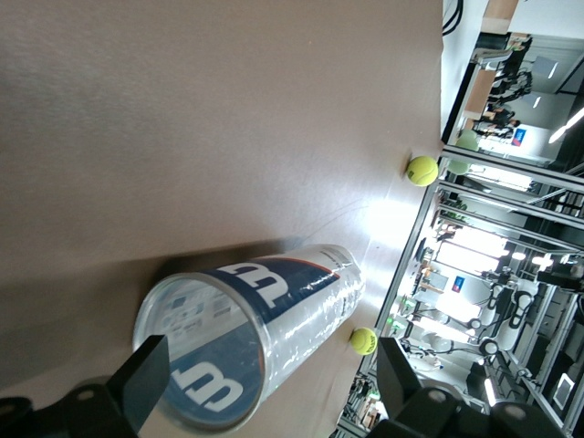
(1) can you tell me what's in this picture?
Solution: a sideways view of a brownish tabletop with a white and blue cylindrical container and two small round balls on it, with black gripper fingers at the edge and a busy lab-like room with metal frames behind.
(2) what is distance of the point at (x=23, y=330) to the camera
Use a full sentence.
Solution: From the look of it, the point at (x=23, y=330) is 0.125m from the camera.
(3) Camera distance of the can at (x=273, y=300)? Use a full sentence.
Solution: In this image, the depth of the can at (x=273, y=300) is roughly 0.177m.
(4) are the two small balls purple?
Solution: no, they're yellow-green.
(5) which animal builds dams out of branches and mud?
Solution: beavers build dams like that.
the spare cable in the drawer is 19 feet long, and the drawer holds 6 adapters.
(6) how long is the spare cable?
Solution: it's 19 feet long.
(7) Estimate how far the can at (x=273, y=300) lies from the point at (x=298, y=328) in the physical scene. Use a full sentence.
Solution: The vector from the point at (x=298, y=328) to the can at (x=273, y=300) has a length of 0.022m.
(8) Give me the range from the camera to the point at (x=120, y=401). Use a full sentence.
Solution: The point at (x=120, y=401) appears at a camera distance of 0.112m.
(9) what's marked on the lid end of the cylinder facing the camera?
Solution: it has a big white letter m on a blue area.
